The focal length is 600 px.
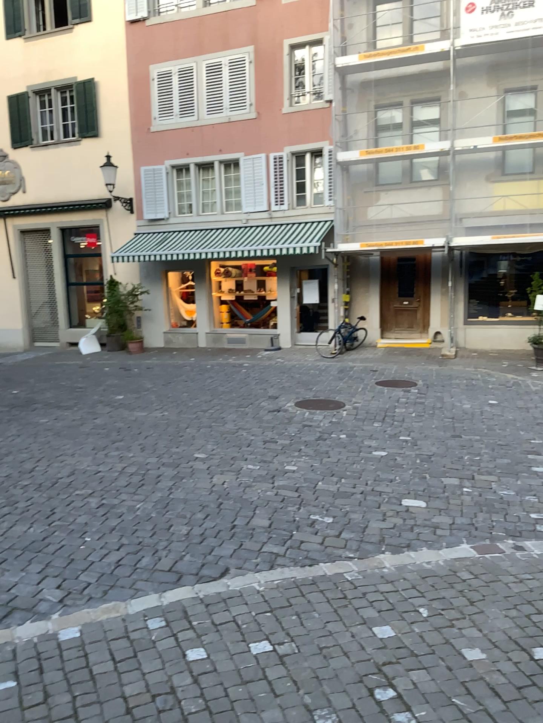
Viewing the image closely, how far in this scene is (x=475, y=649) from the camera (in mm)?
3064

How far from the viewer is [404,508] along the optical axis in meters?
4.97

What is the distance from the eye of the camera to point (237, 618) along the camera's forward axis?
3.40 metres

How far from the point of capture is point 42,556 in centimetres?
416

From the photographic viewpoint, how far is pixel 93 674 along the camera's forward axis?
9.61ft

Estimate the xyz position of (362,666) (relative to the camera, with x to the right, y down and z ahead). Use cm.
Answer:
(44, 152, 293)

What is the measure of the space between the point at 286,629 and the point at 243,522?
1.49m

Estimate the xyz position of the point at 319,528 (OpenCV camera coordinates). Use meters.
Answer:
(0.38, 1.34, 4.62)

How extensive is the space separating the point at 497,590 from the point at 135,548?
7.94 feet

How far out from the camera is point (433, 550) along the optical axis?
423 cm

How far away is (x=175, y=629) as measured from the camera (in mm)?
3299

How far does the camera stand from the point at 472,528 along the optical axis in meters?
4.58

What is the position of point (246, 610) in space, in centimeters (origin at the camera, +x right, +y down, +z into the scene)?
(-14, 148, 349)

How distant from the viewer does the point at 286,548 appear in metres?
4.30
